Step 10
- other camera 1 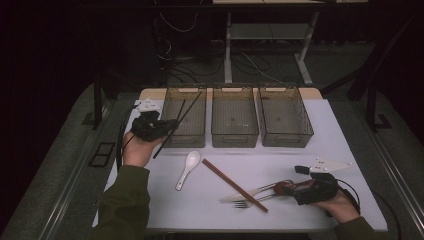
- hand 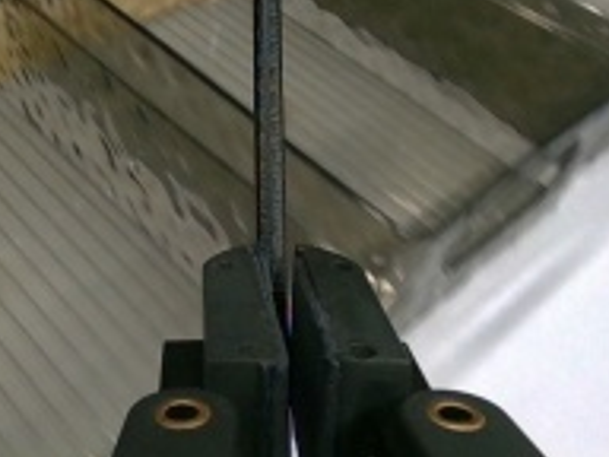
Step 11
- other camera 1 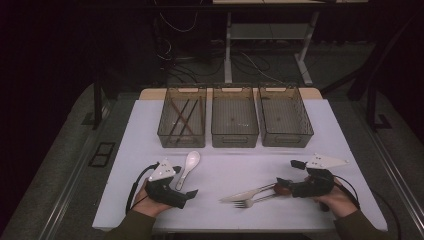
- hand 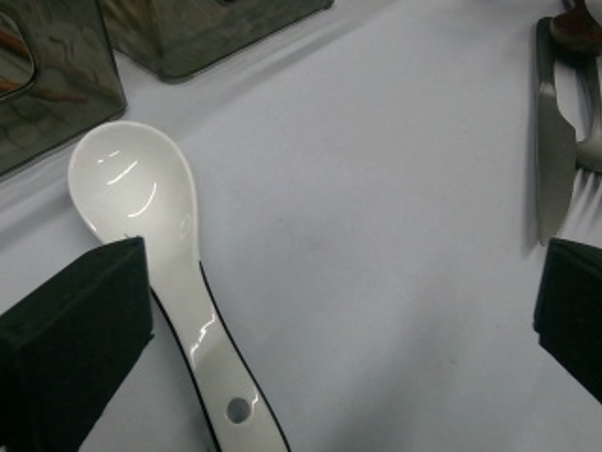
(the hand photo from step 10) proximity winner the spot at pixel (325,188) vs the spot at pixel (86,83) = spot at pixel (325,188)
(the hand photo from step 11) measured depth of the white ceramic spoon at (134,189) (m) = 0.153
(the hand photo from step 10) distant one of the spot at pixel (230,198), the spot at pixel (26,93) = spot at pixel (26,93)
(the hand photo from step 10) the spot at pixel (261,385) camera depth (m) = 0.076
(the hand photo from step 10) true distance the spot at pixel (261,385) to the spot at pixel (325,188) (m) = 0.166
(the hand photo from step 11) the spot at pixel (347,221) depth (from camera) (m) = 0.169
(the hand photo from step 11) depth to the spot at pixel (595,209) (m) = 0.184
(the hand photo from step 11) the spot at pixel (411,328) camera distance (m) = 0.142
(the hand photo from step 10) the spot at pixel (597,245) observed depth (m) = 0.346
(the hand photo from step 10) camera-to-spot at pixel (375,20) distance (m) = 0.404
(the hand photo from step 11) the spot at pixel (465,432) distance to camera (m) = 0.122
